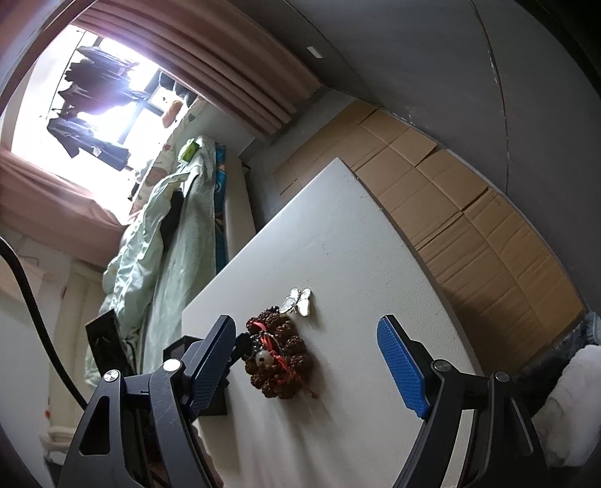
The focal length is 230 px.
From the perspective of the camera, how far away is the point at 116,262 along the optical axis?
1.16m

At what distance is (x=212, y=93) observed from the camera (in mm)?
1070

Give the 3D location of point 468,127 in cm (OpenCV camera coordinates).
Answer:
(42.0, -33.6, 40.7)

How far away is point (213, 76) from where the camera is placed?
0.97 metres

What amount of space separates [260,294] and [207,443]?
27.0 centimetres

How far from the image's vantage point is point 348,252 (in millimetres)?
217

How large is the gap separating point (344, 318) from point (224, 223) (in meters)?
0.78

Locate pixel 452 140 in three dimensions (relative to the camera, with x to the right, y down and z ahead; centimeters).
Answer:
(46.6, -37.1, 55.0)

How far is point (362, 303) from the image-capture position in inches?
7.46

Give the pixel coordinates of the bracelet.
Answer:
(280,360)

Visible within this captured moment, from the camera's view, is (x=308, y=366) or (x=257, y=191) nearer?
(x=308, y=366)

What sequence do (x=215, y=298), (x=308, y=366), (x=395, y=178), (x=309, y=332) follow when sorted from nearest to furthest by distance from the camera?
(x=308, y=366), (x=309, y=332), (x=215, y=298), (x=395, y=178)

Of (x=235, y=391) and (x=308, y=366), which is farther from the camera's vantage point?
(x=235, y=391)

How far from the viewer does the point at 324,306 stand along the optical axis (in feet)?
0.71

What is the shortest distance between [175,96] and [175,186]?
1687 mm

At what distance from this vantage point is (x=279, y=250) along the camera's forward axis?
292 millimetres

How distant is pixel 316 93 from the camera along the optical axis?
132.3 cm

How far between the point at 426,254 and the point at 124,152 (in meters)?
2.45
